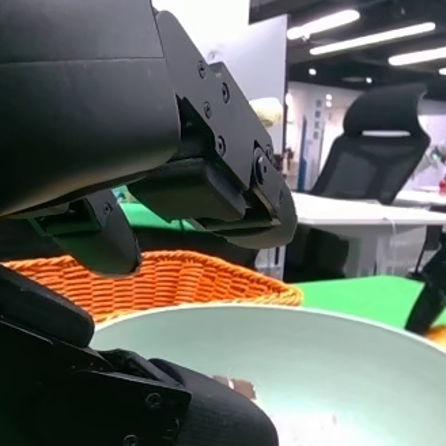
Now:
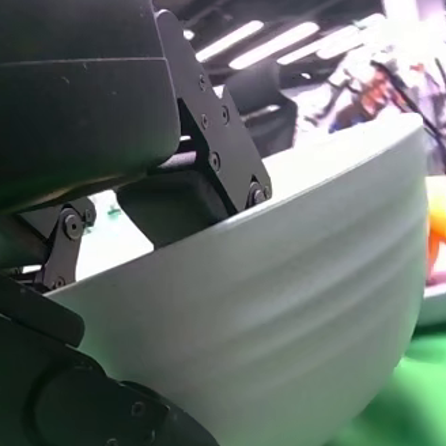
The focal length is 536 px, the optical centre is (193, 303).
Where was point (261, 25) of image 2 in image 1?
[434, 27]
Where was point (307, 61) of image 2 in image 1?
out of view
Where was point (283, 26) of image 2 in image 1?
out of view
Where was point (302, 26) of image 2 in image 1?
out of view
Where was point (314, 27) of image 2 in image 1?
out of view
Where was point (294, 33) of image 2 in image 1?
out of view
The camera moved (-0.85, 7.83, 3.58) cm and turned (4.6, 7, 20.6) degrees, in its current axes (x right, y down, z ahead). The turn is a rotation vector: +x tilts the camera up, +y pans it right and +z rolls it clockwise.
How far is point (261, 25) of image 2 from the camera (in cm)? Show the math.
Same point in image 1: (434, 27)
Lens distortion: too large to triangulate
Estimated depth ~ 498.9 cm
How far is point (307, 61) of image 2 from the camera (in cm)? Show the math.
Same point in image 1: out of view, so can't triangulate
Estimated depth ~ 500.1 cm
